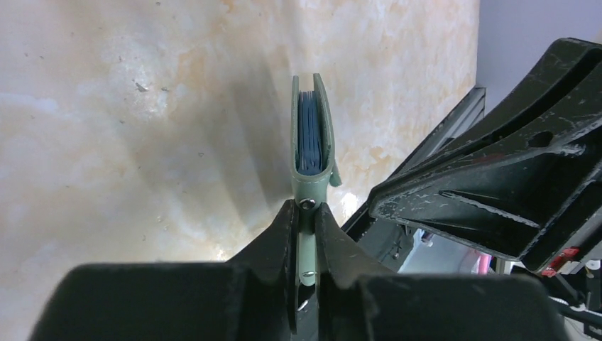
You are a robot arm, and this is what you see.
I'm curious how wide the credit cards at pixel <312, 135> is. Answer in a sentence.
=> The physical width of the credit cards at pixel <312, 135> comes out to 1.0 centimeters.
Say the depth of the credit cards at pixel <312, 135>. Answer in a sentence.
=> From the viewpoint of this photo, the credit cards at pixel <312, 135> is 13.4 centimeters away.
